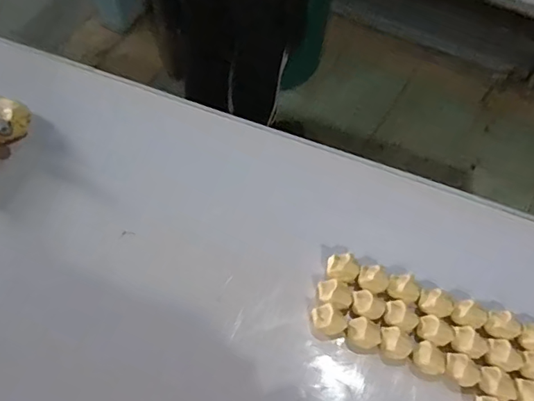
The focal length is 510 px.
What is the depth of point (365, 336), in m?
0.682
